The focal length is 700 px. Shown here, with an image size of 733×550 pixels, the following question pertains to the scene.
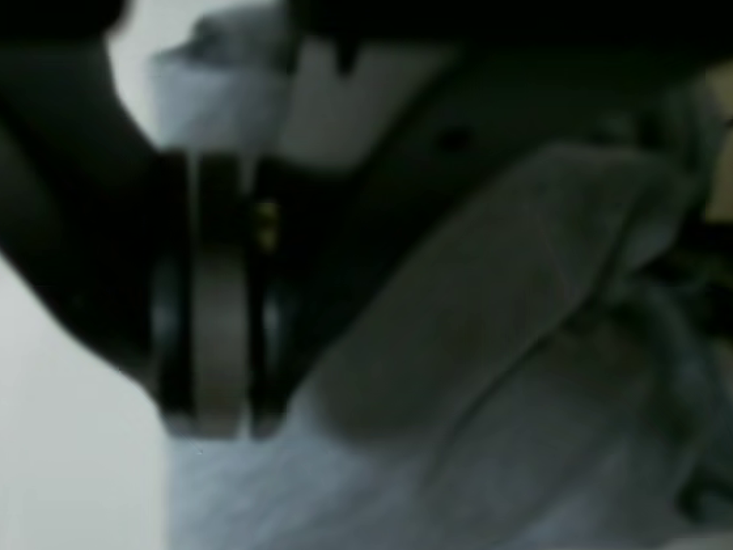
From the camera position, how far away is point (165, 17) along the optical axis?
0.195 meters

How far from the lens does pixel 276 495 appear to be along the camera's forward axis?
0.751 ft

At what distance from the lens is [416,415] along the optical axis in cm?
24.6

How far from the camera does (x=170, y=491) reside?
222mm

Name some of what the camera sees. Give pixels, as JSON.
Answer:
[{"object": "T-shirt", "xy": [453, 443]}]

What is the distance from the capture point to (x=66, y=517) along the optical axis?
205mm

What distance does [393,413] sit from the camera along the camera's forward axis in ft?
0.792

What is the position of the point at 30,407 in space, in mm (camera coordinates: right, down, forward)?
(-100, 40, 194)

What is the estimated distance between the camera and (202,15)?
0.200 meters

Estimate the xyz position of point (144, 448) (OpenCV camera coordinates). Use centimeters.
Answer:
(-7.0, 5.6, 21.6)

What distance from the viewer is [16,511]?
0.196 m
